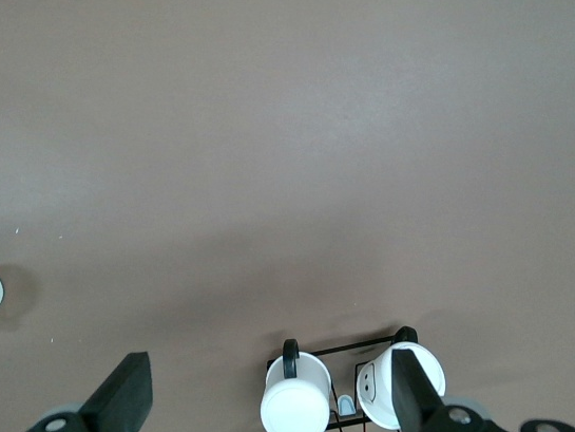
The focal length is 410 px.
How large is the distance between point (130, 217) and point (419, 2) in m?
0.532

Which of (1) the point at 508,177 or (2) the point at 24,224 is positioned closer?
(1) the point at 508,177

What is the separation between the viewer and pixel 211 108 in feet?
1.988

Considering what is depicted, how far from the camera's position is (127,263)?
2.123ft

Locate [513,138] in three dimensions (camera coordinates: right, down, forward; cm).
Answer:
(33.2, -11.3, 58.6)

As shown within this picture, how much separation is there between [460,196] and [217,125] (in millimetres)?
378

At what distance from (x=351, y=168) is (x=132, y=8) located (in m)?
0.396

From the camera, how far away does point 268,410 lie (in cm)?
49.5

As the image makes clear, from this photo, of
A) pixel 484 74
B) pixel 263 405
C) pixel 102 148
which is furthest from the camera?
pixel 102 148

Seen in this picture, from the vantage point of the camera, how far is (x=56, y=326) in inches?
26.32

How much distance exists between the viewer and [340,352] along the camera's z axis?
643mm

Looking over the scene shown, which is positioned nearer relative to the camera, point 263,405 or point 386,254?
point 263,405

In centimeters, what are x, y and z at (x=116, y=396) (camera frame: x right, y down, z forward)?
(-5.1, 5.4, 12.4)

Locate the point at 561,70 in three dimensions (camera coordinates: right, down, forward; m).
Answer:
(0.395, -0.210, 0.567)

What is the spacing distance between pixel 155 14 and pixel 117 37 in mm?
66

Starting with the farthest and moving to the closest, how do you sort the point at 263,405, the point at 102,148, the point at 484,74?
the point at 102,148 → the point at 484,74 → the point at 263,405

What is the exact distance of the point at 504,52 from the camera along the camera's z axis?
0.569 meters

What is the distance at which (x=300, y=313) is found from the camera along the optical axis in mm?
640

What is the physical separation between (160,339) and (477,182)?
0.548 m

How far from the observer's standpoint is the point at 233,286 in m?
0.641

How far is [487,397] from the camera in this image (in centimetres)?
64.1

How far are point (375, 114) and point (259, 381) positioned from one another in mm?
455
